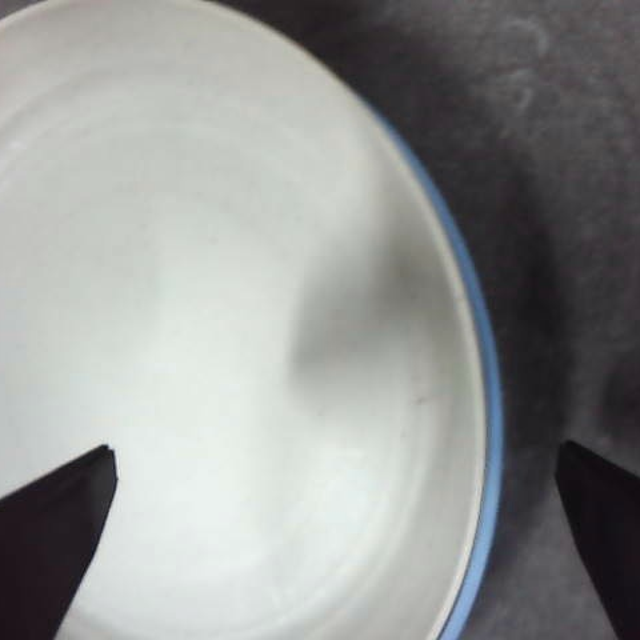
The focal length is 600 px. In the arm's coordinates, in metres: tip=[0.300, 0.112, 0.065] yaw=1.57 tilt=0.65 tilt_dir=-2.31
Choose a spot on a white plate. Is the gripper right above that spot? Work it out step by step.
White plate: pixel (179, 259)
Spot straight below the gripper: (400, 442)
Error right in the image ≈ -0.069 m
Error up in the image ≈ 0.049 m
Image right, in the arm's axes = (cos(yaw), sin(yaw)) = (cos(1.57), sin(1.57)) = (0.001, 1.000)
Image up, in the arm's axes = (-sin(yaw), cos(yaw)) = (-1.000, 0.001)
Move = error right · image right + error up · image up = -0.069 · (0.001, 1.000) + 0.049 · (-1.000, 0.001) = (-0.049, -0.069) m
Target = tip + move = (0.300, 0.112) + (-0.049, -0.069) = (0.251, 0.043) m
Length of the move = √((-0.049)² + (-0.069)²) = 0.085 m
Lined up (within 0.02 m)? 0.085 ≥ 0.02, so no
